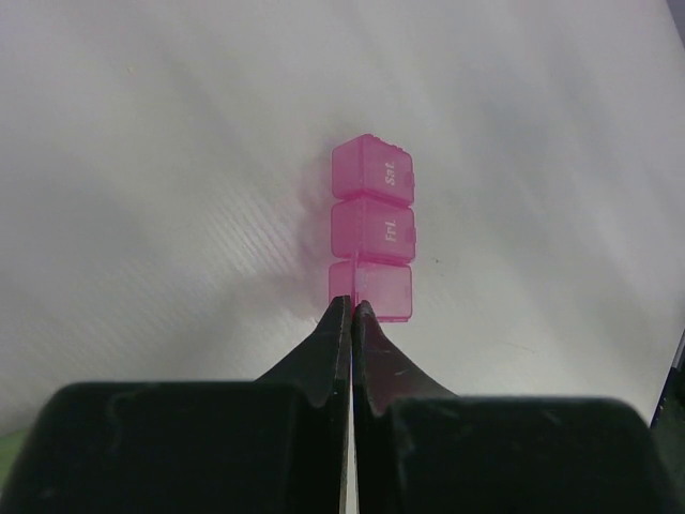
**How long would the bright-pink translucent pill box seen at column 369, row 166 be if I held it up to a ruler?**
3.8 centimeters

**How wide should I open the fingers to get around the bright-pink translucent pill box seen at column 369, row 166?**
2.7 centimeters

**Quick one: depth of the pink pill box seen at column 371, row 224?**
18.7 centimeters

